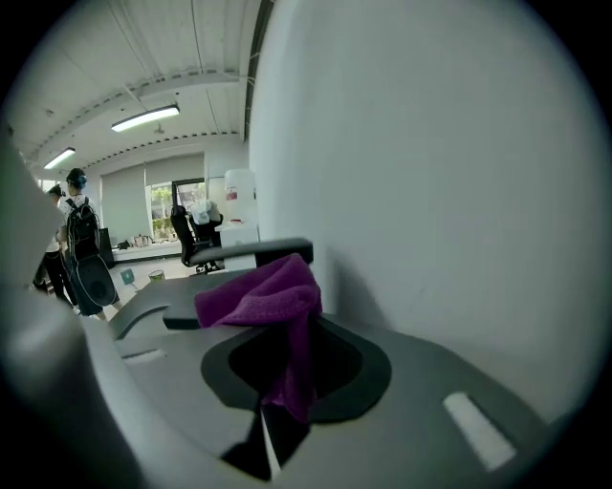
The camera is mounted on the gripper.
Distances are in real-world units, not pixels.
<question>How far is the spot at pixel [225, 143] to the spot at pixel [177, 191]?</question>
<answer>Around 1.87 metres</answer>
<question>Which is the closer of the two, the spot at pixel [214, 241] or the spot at pixel [225, 143]?</question>
<answer>The spot at pixel [214, 241]</answer>
<question>How far off is the spot at pixel [229, 178] from whoever took this picture?</question>
<answer>Around 1.05 metres</answer>
<question>Tell me how far into the scene the spot at pixel [183, 232] sits, measured from the camera.</question>
<answer>Around 1.65 metres</answer>
<question>Not the pixel distance, the real one: how far is the spot at pixel [394, 169] from the spot at pixel [229, 178]?</question>
<answer>Around 1.29 metres</answer>
<question>What's the camera's distance to the spot at pixel [383, 132]?</question>
<answer>Around 0.07 metres</answer>
<question>How far is the spot at pixel [177, 191] from where the picture was taken?</question>
<answer>Around 3.10 metres</answer>
<question>Find the depth of the spot at pixel [394, 169].</question>
<answer>Around 0.07 metres</answer>
